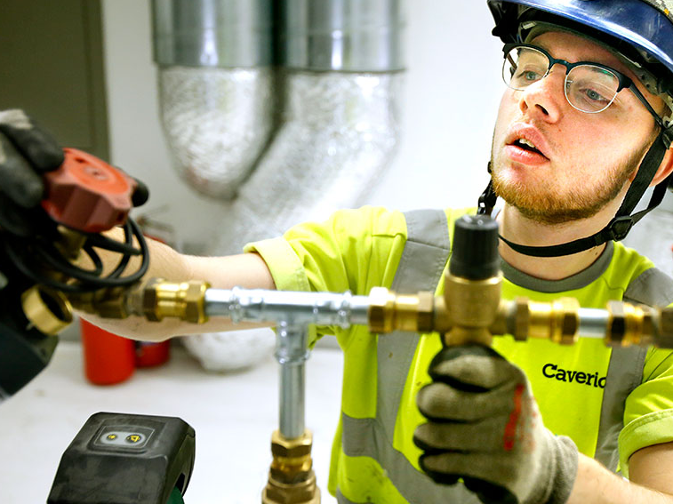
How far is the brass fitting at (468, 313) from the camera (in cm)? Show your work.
Edge pixels: (451, 274), (451, 345)
Real span ≈ 7.1 cm
Span in the image = 345 - 274 = 71 px
Focal length ≈ 730 px
Distance from the camera = focal length × real span / span in the image = 730 × 7.1 / 71 = 73.0 cm
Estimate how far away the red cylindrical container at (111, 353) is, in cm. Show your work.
Edge pixels: (92, 324), (92, 385)
Real span ≈ 19.8 cm
Span in the image = 385 - 324 = 61 px
Distance from the camera = focal length × real span / span in the image = 730 × 19.8 / 61 = 237.0 cm
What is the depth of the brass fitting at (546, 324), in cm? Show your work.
Edge pixels: (514, 323), (579, 323)
Real span ≈ 6.6 cm
Span in the image = 579 - 514 = 65 px
Distance from the camera = focal length × real span / span in the image = 730 × 6.6 / 65 = 74.1 cm
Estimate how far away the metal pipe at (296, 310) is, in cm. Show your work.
Edge pixels: (204, 303), (368, 311)
Real span ≈ 16.6 cm
Span in the image = √((368 - 204)² + (311 - 303)²) = 164 px
Distance from the camera = focal length × real span / span in the image = 730 × 16.6 / 164 = 73.9 cm
